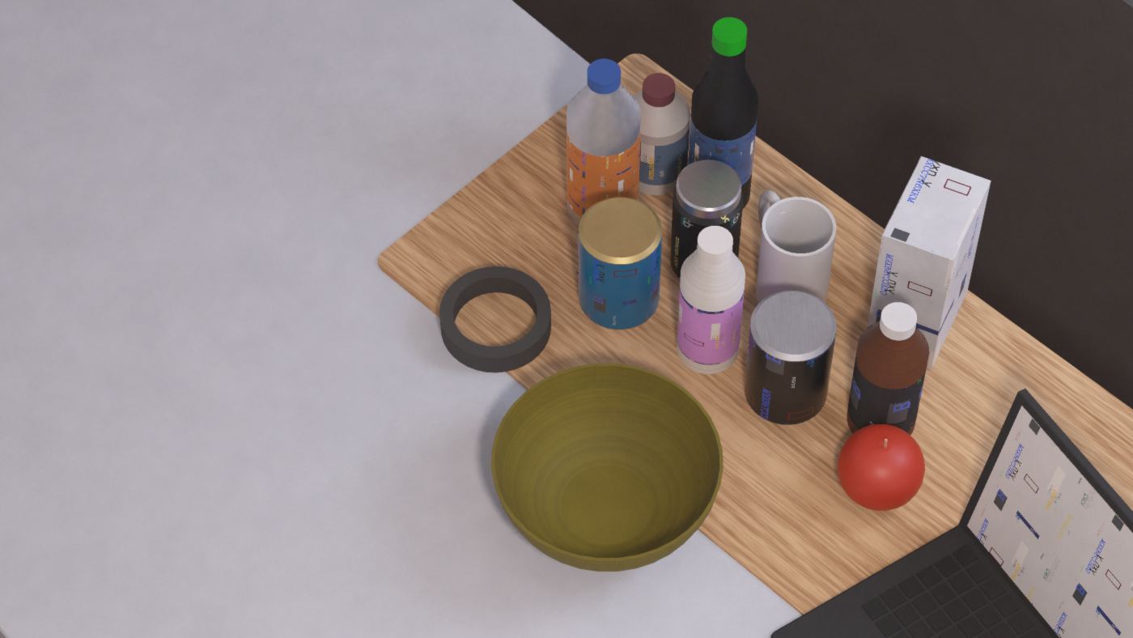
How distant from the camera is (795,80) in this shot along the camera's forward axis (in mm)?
2921

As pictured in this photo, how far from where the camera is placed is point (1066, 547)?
2065mm

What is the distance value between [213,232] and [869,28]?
781 mm

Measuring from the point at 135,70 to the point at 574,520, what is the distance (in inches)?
26.36

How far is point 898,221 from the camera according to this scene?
2178mm

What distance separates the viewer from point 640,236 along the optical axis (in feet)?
7.358

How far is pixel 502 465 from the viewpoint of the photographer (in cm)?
217.4

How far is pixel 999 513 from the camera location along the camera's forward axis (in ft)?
6.988

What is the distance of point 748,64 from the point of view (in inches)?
117.32

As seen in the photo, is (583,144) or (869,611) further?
(583,144)

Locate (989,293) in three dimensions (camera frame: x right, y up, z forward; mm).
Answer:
(476, 29, 2869)

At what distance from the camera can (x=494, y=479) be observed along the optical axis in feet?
7.016

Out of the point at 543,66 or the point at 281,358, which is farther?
the point at 543,66

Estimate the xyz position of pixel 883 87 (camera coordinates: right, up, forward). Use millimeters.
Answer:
(347, 254, 2788)

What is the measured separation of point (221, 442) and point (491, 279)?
287mm

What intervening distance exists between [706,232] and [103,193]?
23.98 inches
